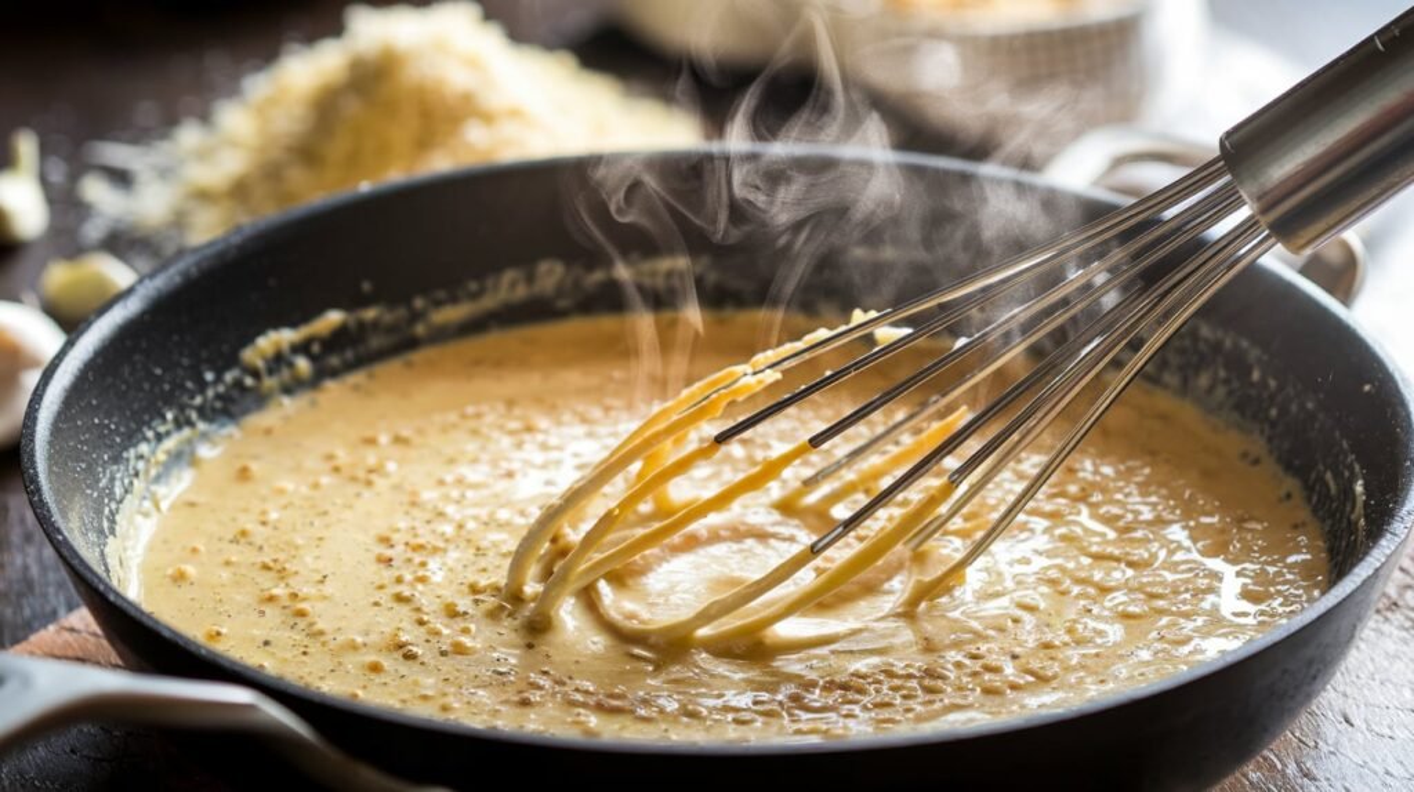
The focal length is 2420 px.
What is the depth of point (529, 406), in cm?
55.2
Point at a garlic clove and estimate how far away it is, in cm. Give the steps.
Position in the image: (82, 284)
Edges: (42, 301), (130, 266)
Apparent size = sqrt((130 - 42)^2 + (301 - 266)^2) = 95 px
True size ≈ 2.5 cm
Depth = focal length * true size / apparent size = 2420 * 2.5 / 95 = 63.7 cm
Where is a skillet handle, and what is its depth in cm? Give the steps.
Position in the image: (1186, 153)
Edges: (1076, 138), (1362, 275)
Apparent size = sqrt((1362 - 1076)^2 + (275 - 138)^2) = 317 px
True size ≈ 7.6 cm
Depth = focal length * true size / apparent size = 2420 * 7.6 / 317 = 58.0 cm
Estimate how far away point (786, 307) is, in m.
0.593
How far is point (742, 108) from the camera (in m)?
0.772
